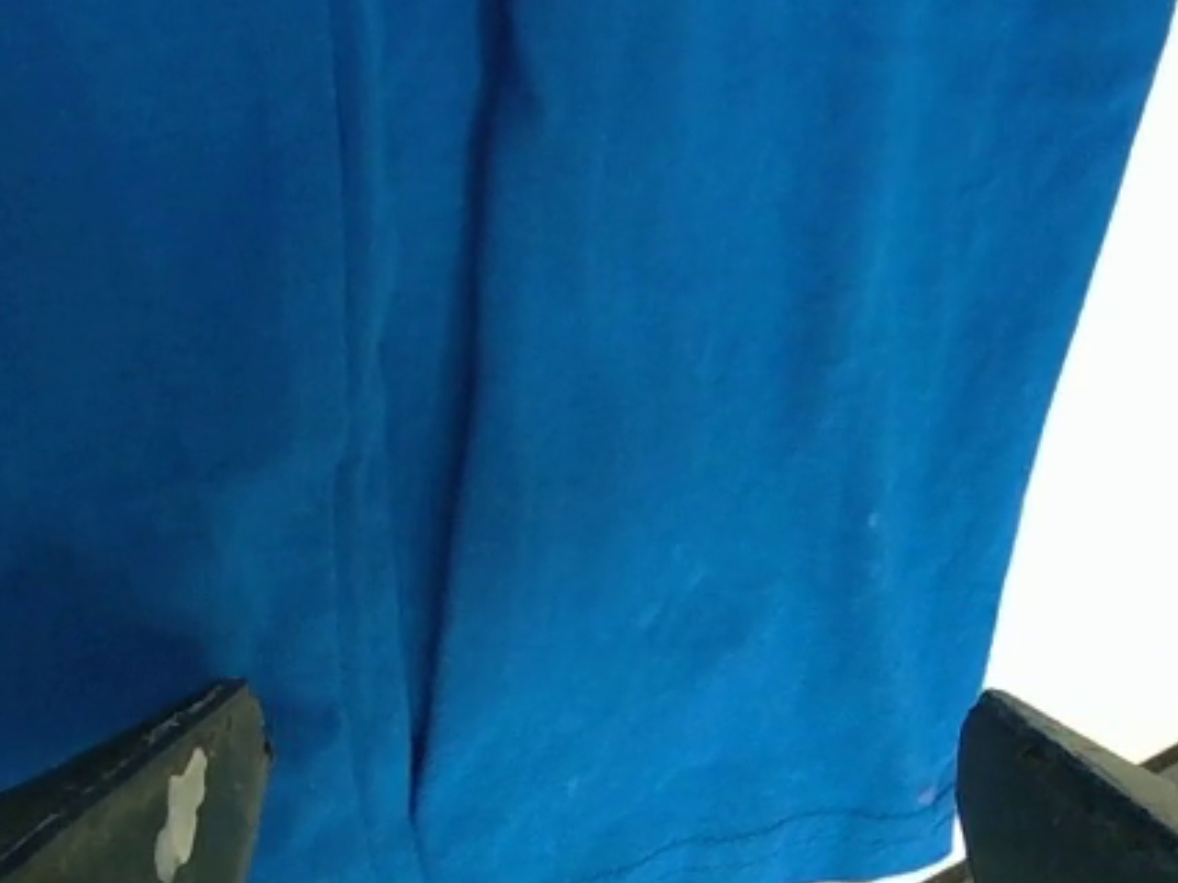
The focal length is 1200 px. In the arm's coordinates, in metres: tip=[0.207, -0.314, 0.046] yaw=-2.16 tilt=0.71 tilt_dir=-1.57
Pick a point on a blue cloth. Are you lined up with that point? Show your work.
Blue cloth: pixel (120, 302)
Going straight down, the gripper lands at: (484, 624)
Error right in the picture ~ -0.041 m
Error up in the picture ~ 0.053 m
Picture right, in the arm's axes = (cos(yaw), sin(yaw)) = (cos(-2.16), sin(-2.16)) = (-0.556, -0.831)
Picture up, in the arm's axes = (-sin(yaw), cos(yaw)) = (0.831, -0.556)
Move = error right * picture right + error up * picture up = -0.041 * (-0.556, -0.831) + 0.053 * (0.831, -0.556) = (0.067, 0.005) m
New position = tip + move = (0.207, -0.314) + (0.067, 0.005) = (0.274, -0.309) m
Length of the move = sqrt(0.067**2 + 0.005**2) = 0.067 m
Lined up (within 0.02 m)? 0.067 >= 0.02, so no
